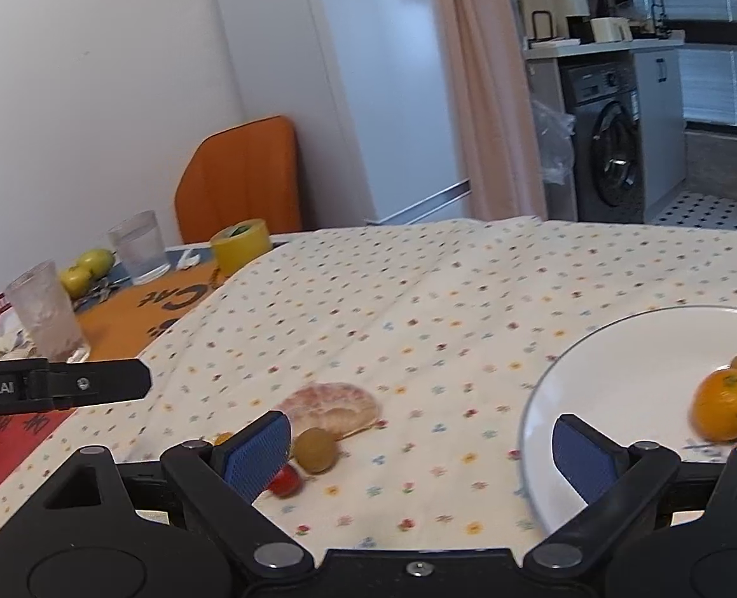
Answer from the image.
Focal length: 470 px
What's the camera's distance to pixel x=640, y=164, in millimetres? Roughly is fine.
1797 millimetres
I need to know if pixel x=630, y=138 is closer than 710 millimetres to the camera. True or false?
False
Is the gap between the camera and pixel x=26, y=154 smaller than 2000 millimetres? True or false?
True
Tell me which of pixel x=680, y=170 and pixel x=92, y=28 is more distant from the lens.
Pixel x=680, y=170
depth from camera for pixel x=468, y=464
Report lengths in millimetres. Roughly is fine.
245 millimetres
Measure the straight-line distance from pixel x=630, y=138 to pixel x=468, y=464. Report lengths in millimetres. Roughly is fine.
1941 millimetres
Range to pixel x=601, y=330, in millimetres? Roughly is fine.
253 millimetres
